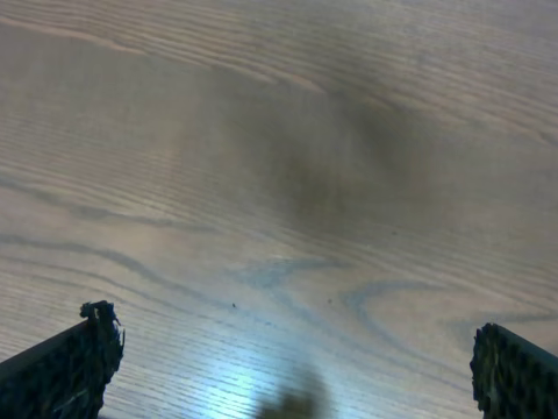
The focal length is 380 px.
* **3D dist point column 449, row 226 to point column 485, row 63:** 0.200 m
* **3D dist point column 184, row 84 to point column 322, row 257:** 0.253 m
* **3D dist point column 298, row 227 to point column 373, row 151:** 0.117 m
